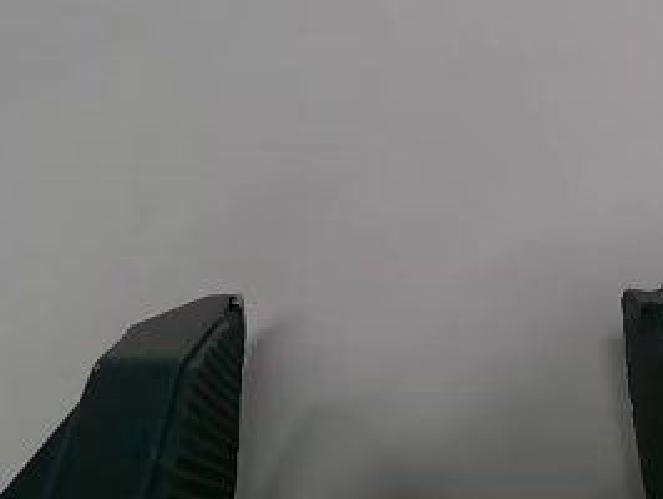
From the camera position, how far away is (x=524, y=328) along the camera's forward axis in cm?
11.0

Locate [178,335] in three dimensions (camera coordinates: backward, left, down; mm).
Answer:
(-91, 14, 8)

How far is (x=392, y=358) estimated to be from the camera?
109 mm

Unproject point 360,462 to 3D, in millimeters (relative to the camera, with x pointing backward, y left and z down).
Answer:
(-102, -3, 22)

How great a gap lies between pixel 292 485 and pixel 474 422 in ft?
0.07

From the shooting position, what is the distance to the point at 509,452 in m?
0.10

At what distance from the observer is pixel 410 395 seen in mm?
106

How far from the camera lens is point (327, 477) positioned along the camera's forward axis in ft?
0.33

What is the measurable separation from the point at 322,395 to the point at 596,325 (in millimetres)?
31

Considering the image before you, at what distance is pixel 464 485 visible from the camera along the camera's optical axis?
0.10m

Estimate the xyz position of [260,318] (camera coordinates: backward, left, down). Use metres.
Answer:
(-0.114, 0.008, 0.008)

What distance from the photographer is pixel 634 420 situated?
9.9cm

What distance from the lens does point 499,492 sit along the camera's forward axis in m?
0.10

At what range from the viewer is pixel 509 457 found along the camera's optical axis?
10.1 cm
